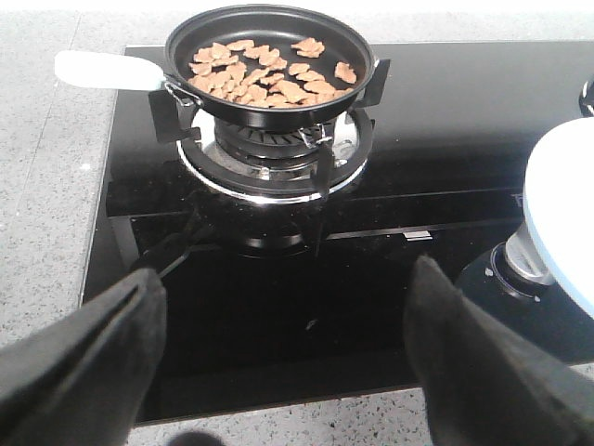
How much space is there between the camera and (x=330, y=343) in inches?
11.51

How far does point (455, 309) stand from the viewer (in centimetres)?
9.2

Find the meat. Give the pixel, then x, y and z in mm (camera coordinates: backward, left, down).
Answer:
(264, 71), at (-374, 28, -108)

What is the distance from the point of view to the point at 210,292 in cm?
31.1

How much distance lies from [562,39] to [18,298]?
2.268 ft

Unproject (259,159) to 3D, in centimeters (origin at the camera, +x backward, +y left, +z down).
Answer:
(-37.8, 3.2, -3.6)

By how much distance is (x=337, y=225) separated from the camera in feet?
1.184

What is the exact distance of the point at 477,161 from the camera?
0.422 meters

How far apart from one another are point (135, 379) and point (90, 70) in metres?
0.236

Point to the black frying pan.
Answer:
(269, 101)

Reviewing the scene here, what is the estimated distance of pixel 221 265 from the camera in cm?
32.7

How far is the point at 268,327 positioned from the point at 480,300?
14.9 cm

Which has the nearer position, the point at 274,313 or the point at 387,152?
the point at 274,313

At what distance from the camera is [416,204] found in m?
0.381

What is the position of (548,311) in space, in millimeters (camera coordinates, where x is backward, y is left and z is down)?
(-318, -174, 76)

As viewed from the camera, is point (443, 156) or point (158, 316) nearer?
point (158, 316)

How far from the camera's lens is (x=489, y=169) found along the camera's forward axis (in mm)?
415

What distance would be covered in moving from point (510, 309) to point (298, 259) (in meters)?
0.151

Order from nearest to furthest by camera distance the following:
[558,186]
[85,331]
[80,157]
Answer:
[85,331] < [558,186] < [80,157]
